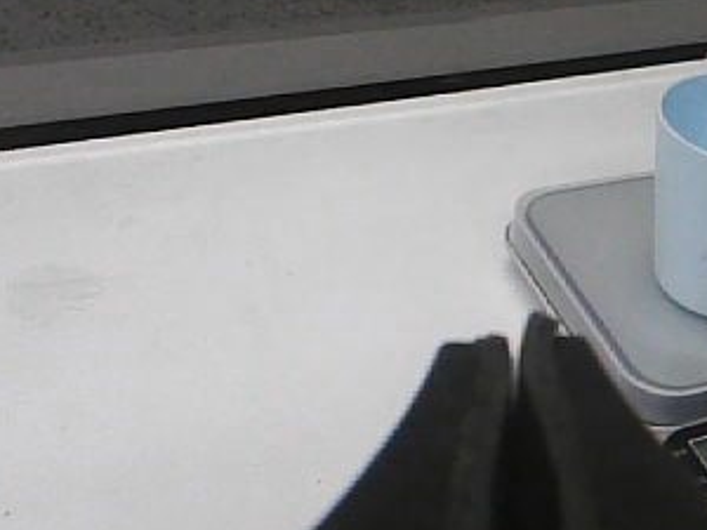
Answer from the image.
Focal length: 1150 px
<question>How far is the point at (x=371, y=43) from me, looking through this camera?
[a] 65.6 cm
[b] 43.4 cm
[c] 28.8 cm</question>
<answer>[a] 65.6 cm</answer>
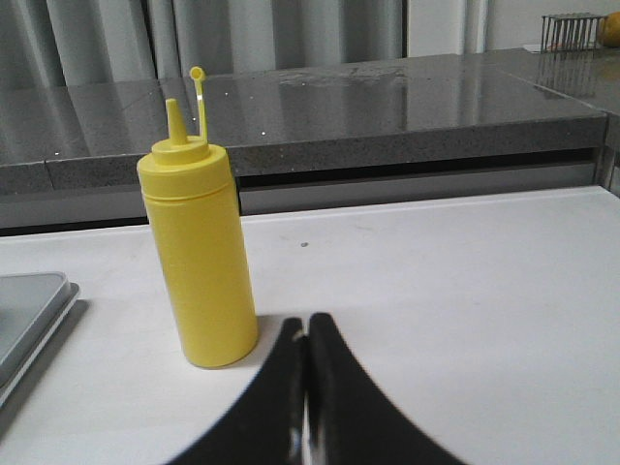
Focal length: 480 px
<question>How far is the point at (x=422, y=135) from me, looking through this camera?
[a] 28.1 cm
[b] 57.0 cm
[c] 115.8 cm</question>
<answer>[b] 57.0 cm</answer>
